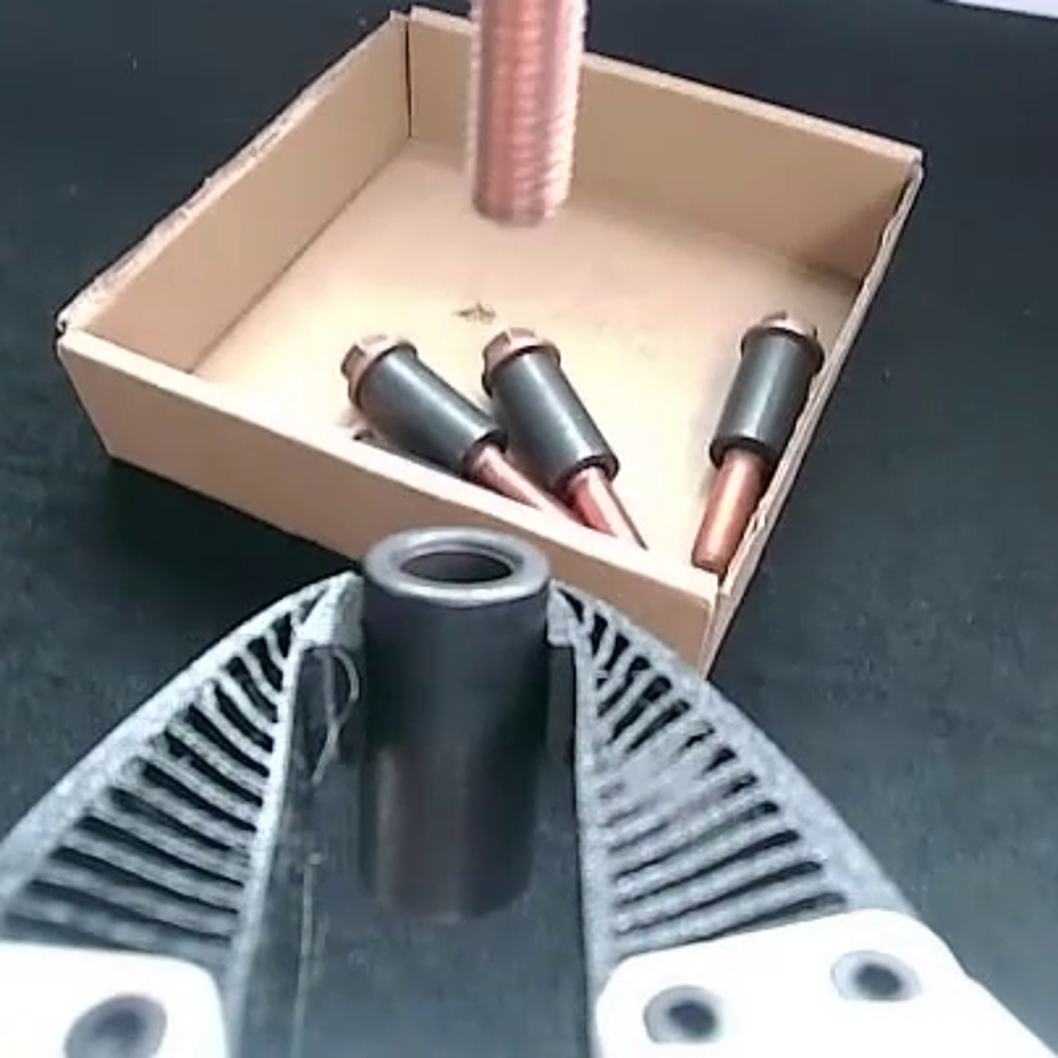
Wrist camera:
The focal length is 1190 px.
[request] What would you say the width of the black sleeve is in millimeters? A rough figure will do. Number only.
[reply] 18
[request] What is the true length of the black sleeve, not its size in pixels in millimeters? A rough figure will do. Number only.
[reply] 41
